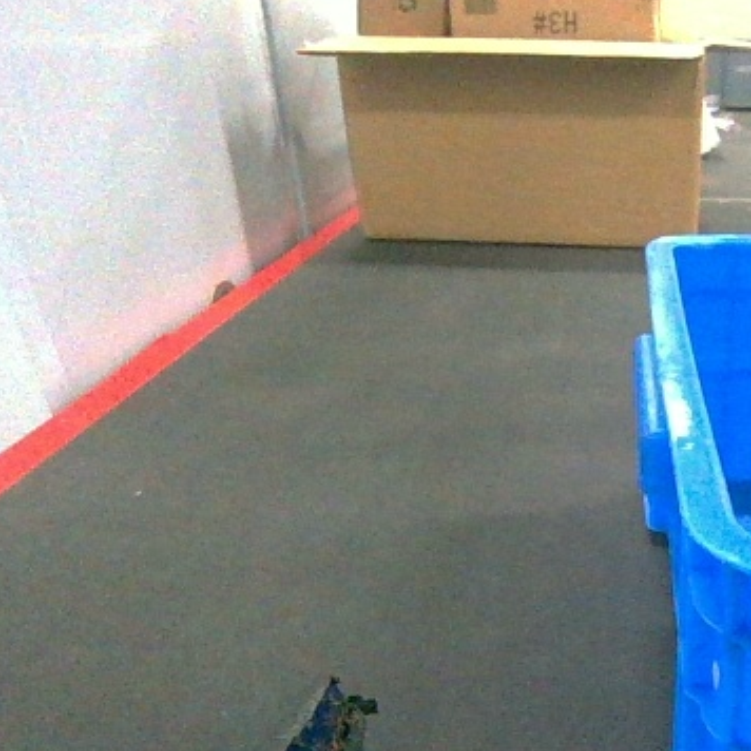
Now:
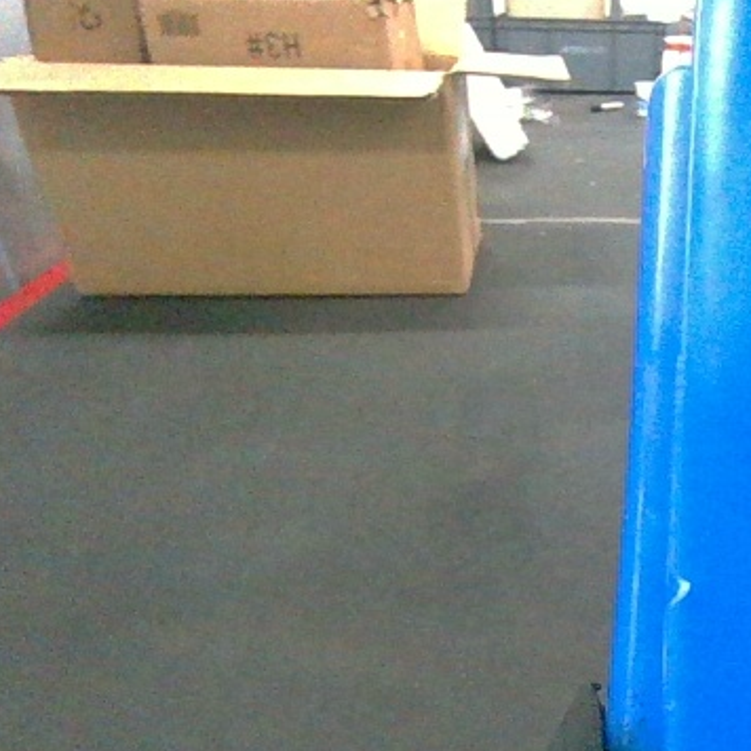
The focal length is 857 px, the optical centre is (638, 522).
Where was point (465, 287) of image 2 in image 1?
hidden
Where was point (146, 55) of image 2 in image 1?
[448, 31]
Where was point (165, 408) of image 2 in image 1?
[461, 316]
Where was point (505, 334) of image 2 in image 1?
hidden
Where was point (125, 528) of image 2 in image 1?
[457, 390]
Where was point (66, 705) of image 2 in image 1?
[453, 494]
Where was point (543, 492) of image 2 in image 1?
out of view
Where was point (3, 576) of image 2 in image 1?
[371, 414]
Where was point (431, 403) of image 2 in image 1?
hidden
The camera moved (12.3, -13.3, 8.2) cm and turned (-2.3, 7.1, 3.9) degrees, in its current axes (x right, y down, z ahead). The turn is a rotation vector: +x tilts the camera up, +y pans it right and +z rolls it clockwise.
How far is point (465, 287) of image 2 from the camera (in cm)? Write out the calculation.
Match in image 1: hidden, so can't triangulate
Estimated depth ≈ 106.2 cm
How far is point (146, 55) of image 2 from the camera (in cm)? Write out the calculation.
Match in image 1: (448, 31)
Lens distortion: small
Without the rotation = (448, 31) rotated by (2.3, -7.1, -3.9) degrees = (290, -18)
Disparity in x = 290 - 146 = 144 px
Pixels from centre = 290 - 638 = -348 px
Depth = (focal length · move right - pixels from centre · move ahead) / disparity = (857 · 12.3 - (-348) · 8.2) / 144 = (10541.1 - (-2853.6)) / 144 = 13394.7 / 144 = 93.0 cm
